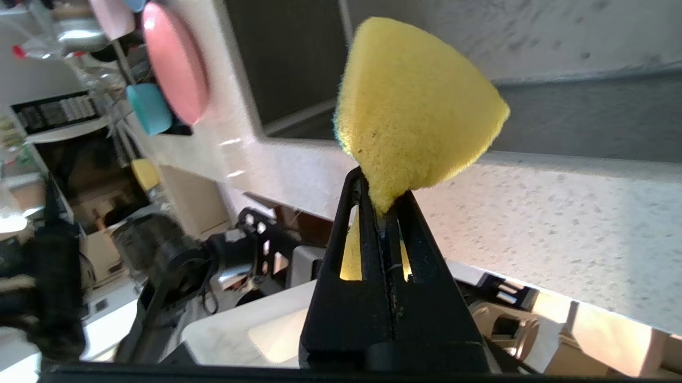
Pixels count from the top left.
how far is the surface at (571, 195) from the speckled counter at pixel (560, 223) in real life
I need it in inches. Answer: Somewhere around 0.9 inches.
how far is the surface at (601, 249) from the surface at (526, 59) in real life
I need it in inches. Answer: Somewhere around 9.8 inches.
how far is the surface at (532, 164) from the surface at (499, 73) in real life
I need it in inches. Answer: Somewhere around 8.7 inches.
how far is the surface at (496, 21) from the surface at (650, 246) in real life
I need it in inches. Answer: Somewhere around 11.7 inches.
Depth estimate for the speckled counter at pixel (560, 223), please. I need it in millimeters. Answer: Its depth is about 238 millimeters.
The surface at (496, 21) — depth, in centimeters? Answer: The surface at (496, 21) sits about 39.1 centimeters away.
